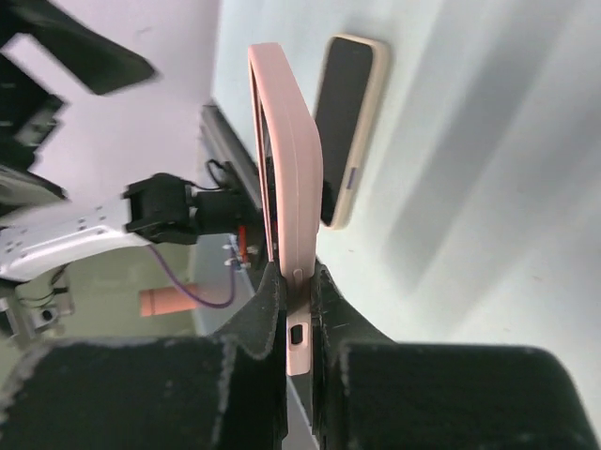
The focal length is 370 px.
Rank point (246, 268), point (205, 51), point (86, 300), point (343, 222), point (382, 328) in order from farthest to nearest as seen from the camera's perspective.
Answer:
point (86, 300) → point (205, 51) → point (246, 268) → point (343, 222) → point (382, 328)

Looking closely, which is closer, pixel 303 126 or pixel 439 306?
pixel 303 126

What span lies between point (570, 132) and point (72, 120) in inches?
29.59

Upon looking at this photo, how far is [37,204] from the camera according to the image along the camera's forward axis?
0.195 m

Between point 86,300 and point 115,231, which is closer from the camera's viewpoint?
point 115,231

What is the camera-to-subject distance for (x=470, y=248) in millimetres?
201

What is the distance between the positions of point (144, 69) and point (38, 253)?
0.369m

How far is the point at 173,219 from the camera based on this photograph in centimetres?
46.0

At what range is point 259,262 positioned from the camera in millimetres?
495

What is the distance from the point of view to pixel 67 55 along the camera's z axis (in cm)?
23.2

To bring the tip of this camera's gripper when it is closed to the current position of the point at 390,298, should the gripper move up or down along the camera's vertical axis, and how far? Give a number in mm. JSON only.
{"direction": "down", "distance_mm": 35}

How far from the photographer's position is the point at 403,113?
24.0cm

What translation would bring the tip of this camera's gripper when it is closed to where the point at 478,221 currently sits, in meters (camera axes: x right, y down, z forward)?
(0.094, -0.020, 0.046)

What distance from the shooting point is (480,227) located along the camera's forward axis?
0.195 metres

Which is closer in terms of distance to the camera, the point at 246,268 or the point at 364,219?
the point at 364,219

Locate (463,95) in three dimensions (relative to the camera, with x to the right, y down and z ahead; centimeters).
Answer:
(8.6, -7.2, 19.8)

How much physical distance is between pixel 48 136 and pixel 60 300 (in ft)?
2.474

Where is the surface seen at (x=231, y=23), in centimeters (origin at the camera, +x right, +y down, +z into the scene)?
(-11.1, -30.9, 55.2)

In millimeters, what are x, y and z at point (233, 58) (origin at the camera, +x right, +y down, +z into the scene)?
(-108, -256, 554)

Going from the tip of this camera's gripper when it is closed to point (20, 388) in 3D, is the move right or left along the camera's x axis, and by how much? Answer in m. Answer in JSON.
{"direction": "left", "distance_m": 0.024}

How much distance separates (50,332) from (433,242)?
1.063 m

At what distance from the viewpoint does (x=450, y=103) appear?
20.6 centimetres

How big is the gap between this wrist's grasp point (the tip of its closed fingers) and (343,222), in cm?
16.1

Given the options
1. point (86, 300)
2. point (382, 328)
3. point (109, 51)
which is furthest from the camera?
point (86, 300)

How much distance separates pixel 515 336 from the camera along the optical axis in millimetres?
181

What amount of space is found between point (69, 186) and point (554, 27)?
821mm

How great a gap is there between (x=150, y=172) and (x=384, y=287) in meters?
0.663
